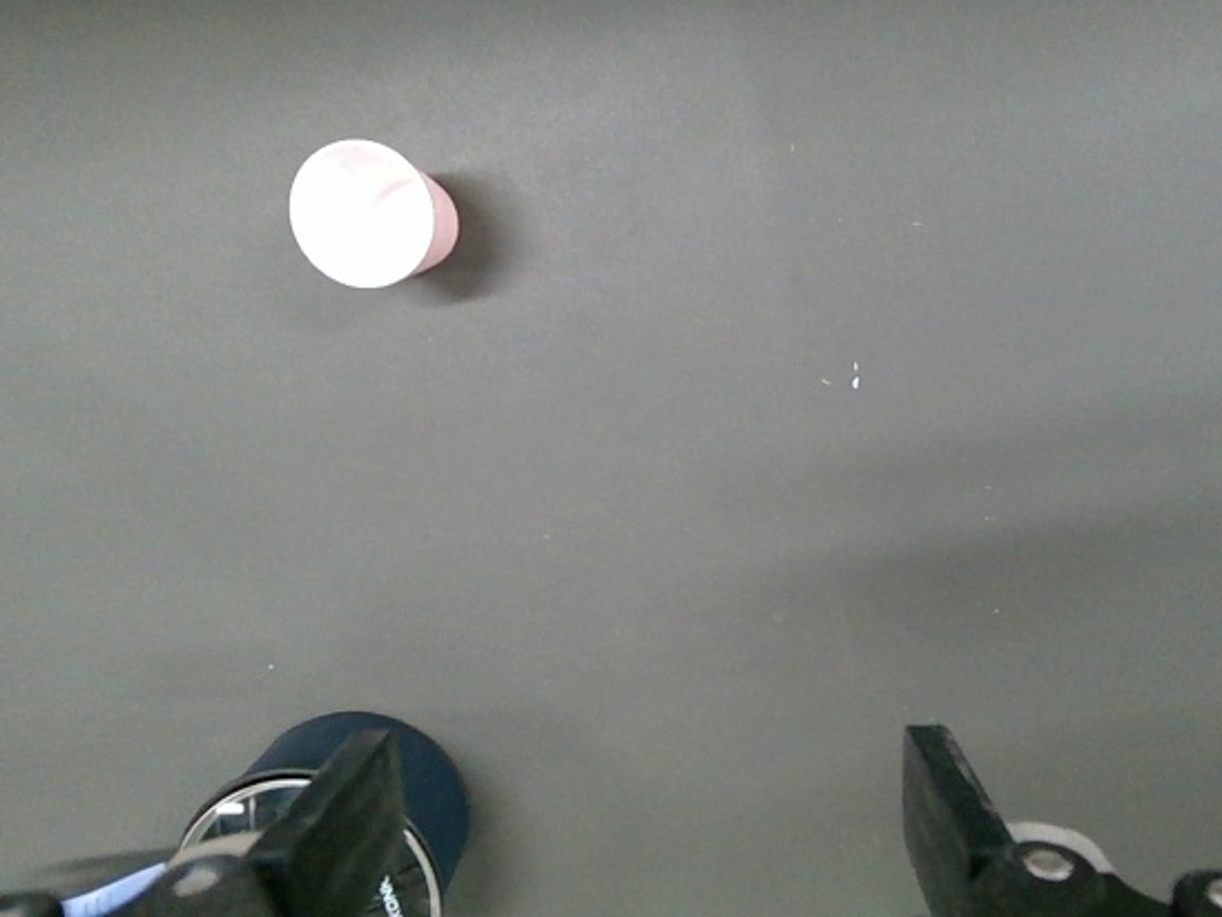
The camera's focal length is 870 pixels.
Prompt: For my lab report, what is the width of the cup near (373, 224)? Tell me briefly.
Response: My estimate is 84 mm.

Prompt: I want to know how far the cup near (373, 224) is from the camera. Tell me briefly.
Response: Roughly 475 mm.

